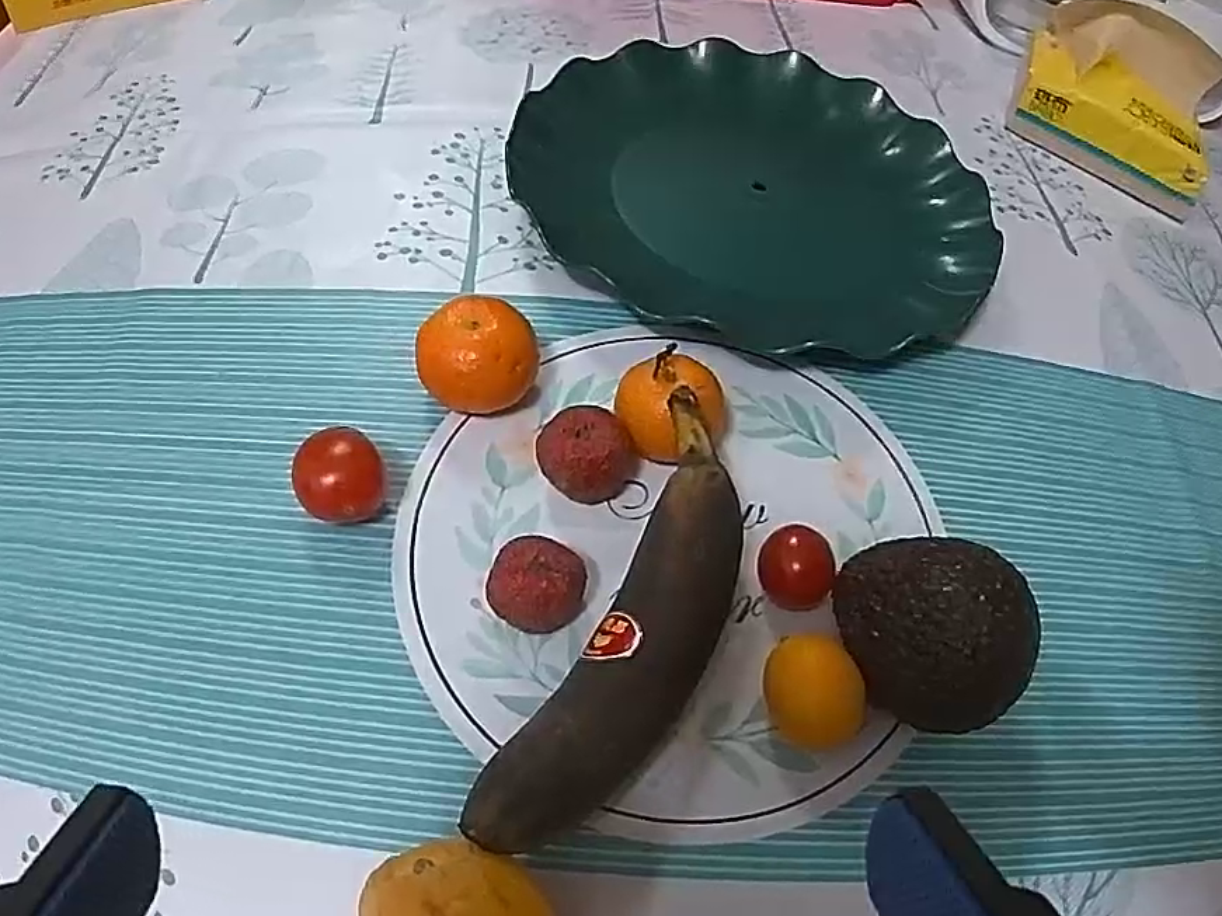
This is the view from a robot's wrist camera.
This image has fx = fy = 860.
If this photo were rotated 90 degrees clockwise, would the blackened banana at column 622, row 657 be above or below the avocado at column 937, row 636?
above
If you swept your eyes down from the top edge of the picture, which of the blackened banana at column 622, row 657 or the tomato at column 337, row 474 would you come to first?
the tomato
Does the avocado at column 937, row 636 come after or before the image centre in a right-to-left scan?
before
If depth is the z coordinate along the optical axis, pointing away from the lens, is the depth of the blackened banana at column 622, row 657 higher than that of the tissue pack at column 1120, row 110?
no
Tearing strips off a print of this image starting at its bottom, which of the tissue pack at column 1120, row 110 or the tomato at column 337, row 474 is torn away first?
the tomato
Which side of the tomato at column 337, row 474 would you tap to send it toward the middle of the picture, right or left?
left
